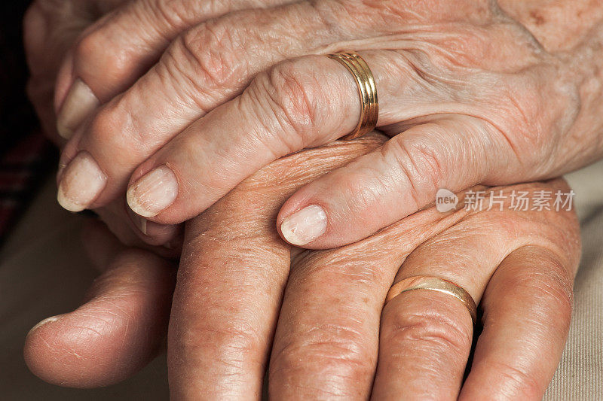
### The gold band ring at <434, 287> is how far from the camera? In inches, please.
About 9.0 inches.

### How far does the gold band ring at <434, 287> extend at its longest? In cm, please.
About 2.1 centimeters.

